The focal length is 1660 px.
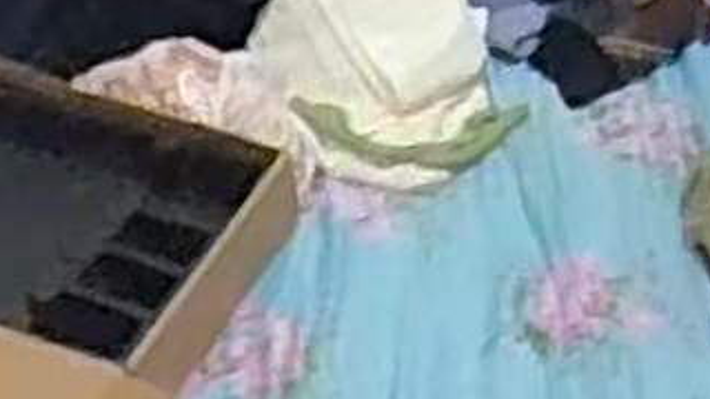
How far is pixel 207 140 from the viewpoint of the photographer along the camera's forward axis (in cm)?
135.1

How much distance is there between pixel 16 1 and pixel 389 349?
45.1cm

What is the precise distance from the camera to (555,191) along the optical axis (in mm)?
1373

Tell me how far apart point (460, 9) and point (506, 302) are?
0.31 metres

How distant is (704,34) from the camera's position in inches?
57.96

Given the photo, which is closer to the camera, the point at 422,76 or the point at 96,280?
the point at 96,280

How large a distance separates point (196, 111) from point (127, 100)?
0.06 m

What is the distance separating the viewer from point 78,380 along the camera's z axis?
1.17m

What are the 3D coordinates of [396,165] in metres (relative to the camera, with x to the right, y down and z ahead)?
(0.035, -0.029, 1.401)

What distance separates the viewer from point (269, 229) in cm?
132.4

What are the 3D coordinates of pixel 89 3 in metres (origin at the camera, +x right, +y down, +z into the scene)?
(-0.224, -0.166, 1.430)

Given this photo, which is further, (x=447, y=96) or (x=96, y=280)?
(x=447, y=96)

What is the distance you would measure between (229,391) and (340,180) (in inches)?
9.53

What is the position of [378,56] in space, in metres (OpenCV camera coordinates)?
(0.020, -0.123, 1.427)

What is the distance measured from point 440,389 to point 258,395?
13.3 cm

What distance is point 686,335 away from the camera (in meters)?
1.24

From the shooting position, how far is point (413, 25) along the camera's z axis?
144.5 cm

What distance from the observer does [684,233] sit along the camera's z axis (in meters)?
1.31

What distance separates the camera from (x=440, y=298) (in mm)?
1294

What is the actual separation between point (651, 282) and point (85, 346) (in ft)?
1.41
